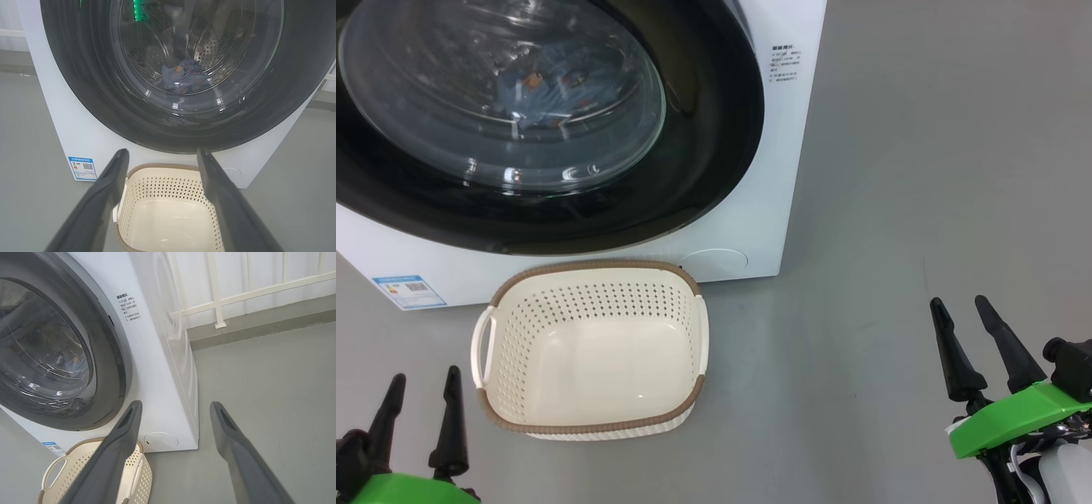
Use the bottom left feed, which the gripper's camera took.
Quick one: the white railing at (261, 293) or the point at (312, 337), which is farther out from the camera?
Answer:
The farther one is the white railing at (261, 293).
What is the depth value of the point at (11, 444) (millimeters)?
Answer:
It's 903 millimeters away.
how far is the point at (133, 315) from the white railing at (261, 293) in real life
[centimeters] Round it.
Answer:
Around 96 centimeters, point to point.
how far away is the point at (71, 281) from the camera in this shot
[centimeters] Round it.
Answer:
The camera is 25 centimeters from the point at (71, 281).
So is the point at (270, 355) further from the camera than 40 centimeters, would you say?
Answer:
yes
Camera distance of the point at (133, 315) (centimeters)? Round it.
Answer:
Depth: 31 centimeters.
